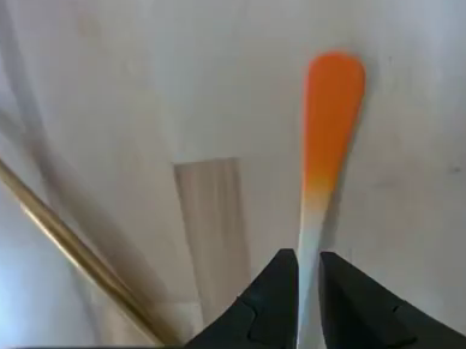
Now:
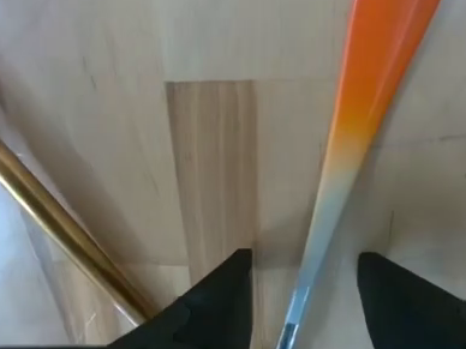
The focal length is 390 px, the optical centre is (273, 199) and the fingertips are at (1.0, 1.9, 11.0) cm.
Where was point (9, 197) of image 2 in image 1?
[63, 258]
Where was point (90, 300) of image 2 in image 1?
[124, 335]
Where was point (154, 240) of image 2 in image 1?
[172, 282]
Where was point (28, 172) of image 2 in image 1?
[76, 237]
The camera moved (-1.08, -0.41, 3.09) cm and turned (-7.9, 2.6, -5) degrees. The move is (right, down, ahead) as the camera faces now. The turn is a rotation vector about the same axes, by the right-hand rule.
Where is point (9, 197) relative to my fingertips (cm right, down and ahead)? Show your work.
Same point in image 1: (63, 258)
Lens distortion: small
With the camera's turn undone = (63, 258) rotated by (7.9, -2.6, 5) degrees = (39, 185)
Shift in x = 39 − 9 = 30 px
Pixels from centre = 39 − 273 = -234 px
Depth = (focal length × move right − pixels from centre × move ahead) / shift = (390 × (-1.08) − (-234) × 3.09) / 30 = (-421.2 − (-723.06)) / 30 = 301.86 / 30 = 10.1 cm
Right of the camera = (x − centre x) × depth / focal length = (9 − 273) × 10.1 / 390 = -6.8 cm
Down from the camera = (y − centre y) × depth / focal length = (197 − 199) × 10.1 / 390 = -0.1 cm
Offset = (right, down, depth) − fingertips = (-6.8, -0.1, 10.1) − (1.0, 1.9, 11.0) = (-7.8, -2.0, -0.9) cm
Is that point where the fingertips would close? no
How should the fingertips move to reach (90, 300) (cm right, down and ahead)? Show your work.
Same point in image 1: (124, 335)
Lens distortion: small
With the camera's turn undone = (124, 335) rotated by (7.9, -2.6, 5) degrees = (100, 265)
Shift in y = 265 − 300 = -35 px
Pixels from centre = 265 − 199 = 66 px
Depth = (focal length × move down − pixels from centre × move ahead) / shift = (390 × (-0.41) − 66 × 3.09) / (-35) = (-159.9 − 203.94) / (-35) = -363.84 / (-35) = 10.4 cm
Right of the camera = (x − centre x) × depth / focal length = (90 − 273) × 10.4 / 390 = -4.9 cm
Down from the camera = (y − centre y) × depth / focal length = (300 − 199) × 10.4 / 390 = 2.7 cm
Offset = (right, down, depth) − fingertips = (-4.9, 2.7, 10.4) − (1.0, 1.9, 11.0) = (-5.9, 0.8, -0.6) cm
Is that point where the fingertips would close? no
